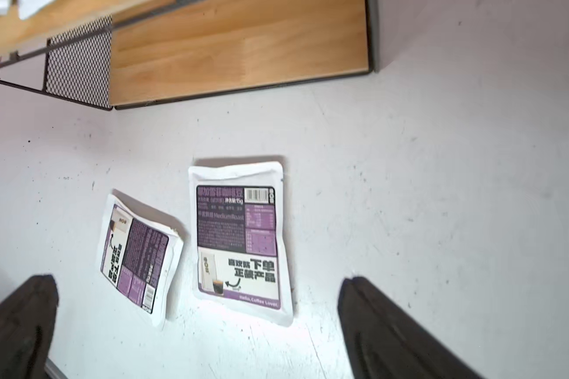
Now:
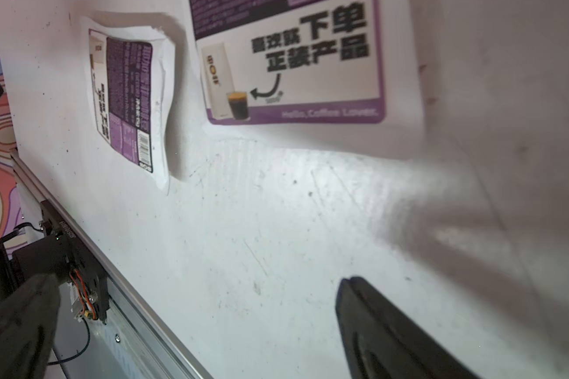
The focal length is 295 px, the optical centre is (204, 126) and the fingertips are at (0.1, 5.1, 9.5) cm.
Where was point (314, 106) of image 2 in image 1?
[254, 296]
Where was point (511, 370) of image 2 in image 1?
out of view
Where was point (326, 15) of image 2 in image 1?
[260, 261]
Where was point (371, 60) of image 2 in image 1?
[276, 284]
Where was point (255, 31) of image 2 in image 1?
[230, 256]
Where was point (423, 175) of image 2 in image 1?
[293, 334]
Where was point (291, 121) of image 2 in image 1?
[243, 300]
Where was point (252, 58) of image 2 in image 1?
[228, 267]
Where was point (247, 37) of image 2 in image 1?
[226, 257]
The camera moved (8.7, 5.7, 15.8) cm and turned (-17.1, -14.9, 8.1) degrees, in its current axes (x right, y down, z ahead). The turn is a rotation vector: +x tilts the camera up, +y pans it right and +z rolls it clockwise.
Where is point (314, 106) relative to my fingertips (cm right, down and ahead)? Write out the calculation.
Match in image 1: (254, 296)
Lens distortion: small, but non-square pixels can throw off triangulation
Estimated depth ≈ 11.5 cm
Right of the camera = (x − centre x) × depth / focal length = (314 − 204) × 11.5 / 295 = 4.3 cm
Down from the camera = (y − centre y) × depth / focal length = (106 − 126) × 11.5 / 295 = -0.8 cm
From the fingertips = (right, down, depth) − fingertips = (4.3, -0.8, 11.5) − (0.1, 5.1, 9.5) = (4.2, -5.9, 2.0) cm
Is that point where the fingertips would close? no
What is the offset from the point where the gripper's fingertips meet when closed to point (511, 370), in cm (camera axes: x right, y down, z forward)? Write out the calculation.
Match in image 1: out of view, so can't triangulate
Estimated depth ≈ 9.2 cm
Right of the camera ≈ 9.6 cm
Down from the camera ≈ 7.2 cm
From the fingertips = (right, down, depth) − fingertips = (9.6, 7.2, 9.2) − (0.1, 5.1, 9.5) = (9.5, 2.1, -0.3) cm
Is that point where the fingertips would close? no
